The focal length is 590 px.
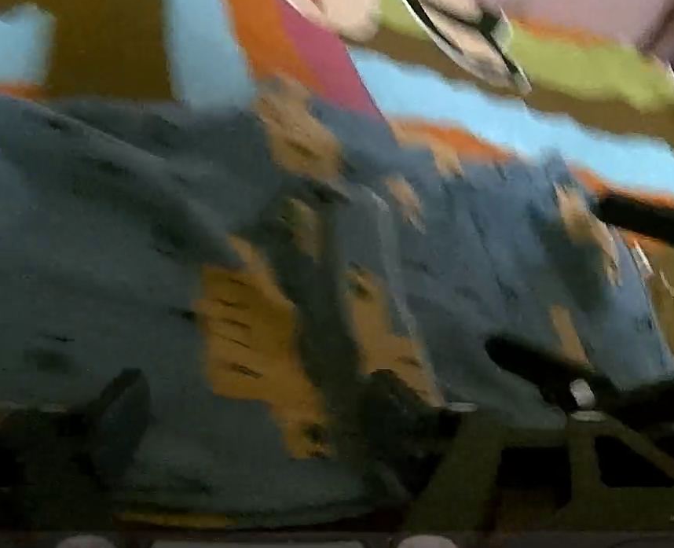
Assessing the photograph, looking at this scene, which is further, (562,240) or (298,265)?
(562,240)

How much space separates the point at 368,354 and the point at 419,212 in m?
0.101

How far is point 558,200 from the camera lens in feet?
1.068

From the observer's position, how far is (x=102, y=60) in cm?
27.0

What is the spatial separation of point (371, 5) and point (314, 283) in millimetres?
300

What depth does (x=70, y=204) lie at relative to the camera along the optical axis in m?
0.187

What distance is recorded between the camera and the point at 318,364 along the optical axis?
214 millimetres

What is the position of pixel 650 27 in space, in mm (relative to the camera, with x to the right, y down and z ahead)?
(492, -358, 738)

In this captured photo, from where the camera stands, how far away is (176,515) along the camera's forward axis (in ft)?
0.530

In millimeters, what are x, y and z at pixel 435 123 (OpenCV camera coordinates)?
(65, -95, 362)

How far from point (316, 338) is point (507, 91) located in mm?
329

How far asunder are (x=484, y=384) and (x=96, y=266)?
0.518 ft

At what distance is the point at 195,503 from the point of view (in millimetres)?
166

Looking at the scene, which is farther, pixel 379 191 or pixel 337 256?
pixel 379 191

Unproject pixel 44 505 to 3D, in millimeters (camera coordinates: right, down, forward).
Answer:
(-36, 30, 64)

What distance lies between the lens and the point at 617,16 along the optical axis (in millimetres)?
693

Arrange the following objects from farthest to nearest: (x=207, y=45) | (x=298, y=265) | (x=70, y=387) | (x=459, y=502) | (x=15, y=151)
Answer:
(x=207, y=45) → (x=298, y=265) → (x=15, y=151) → (x=70, y=387) → (x=459, y=502)

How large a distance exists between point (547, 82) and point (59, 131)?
0.461 meters

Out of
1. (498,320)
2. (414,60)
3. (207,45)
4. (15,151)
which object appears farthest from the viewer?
(414,60)

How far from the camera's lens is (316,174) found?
0.262 m

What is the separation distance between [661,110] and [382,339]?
0.535m

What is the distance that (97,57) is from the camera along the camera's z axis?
26.9 centimetres
